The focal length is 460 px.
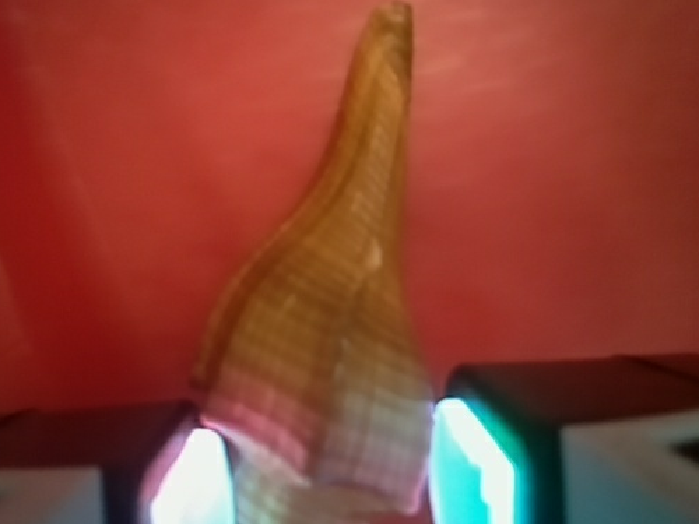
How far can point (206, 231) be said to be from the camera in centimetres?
7.7

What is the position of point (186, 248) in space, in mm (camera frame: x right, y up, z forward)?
(-28, 2, 77)

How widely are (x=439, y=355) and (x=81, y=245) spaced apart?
0.07 m

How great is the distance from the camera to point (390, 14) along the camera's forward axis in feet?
0.24

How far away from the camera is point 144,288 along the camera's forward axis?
77 millimetres

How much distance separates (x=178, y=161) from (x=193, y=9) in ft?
0.08

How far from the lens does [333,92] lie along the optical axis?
7.6 cm

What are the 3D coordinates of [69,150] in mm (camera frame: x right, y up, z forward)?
(-47, 19, 73)

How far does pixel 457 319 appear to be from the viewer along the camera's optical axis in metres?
0.08

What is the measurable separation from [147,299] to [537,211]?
2.74 inches

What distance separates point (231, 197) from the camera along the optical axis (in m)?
0.08

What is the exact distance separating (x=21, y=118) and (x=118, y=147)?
0.69 inches

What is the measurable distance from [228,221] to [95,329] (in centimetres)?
3.0

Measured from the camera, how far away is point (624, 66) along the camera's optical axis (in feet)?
0.26

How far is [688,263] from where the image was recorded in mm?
85

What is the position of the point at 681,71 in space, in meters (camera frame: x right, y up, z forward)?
(0.061, 0.034, 0.080)

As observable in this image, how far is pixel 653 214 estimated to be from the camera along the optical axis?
8.3cm
